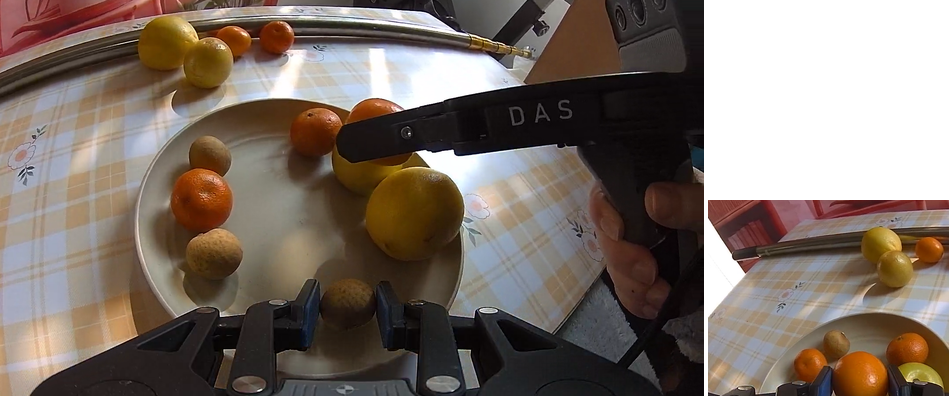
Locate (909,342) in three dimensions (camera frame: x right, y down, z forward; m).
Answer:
(0.068, 0.037, 0.199)

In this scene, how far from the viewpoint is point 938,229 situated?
1.064 ft

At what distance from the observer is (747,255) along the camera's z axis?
0.628 metres

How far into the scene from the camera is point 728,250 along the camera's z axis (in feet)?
2.514

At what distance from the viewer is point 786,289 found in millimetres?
429

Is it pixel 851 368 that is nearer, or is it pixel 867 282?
pixel 851 368

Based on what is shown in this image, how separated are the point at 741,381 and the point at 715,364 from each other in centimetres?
8.4

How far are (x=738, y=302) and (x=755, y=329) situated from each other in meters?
0.119

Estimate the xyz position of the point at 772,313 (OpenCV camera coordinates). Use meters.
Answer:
(-0.091, 0.024, 0.393)

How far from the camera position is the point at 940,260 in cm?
31.6

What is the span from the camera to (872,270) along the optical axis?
364 mm

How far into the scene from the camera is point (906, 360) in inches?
7.60

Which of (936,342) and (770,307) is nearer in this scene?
(936,342)

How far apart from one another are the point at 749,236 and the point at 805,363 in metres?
0.611

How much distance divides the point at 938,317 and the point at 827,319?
14.1 cm

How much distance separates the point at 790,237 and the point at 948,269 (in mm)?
429

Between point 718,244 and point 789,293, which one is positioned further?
point 718,244

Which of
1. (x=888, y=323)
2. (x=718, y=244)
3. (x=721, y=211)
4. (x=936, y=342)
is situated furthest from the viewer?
(x=718, y=244)

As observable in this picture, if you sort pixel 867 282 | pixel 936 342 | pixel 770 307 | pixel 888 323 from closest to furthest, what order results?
pixel 936 342 < pixel 888 323 < pixel 867 282 < pixel 770 307

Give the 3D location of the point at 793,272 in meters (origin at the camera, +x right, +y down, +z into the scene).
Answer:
(-0.065, -0.049, 0.464)

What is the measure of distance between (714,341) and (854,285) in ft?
0.875

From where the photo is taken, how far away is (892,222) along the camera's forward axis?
45.9cm

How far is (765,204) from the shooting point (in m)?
0.688
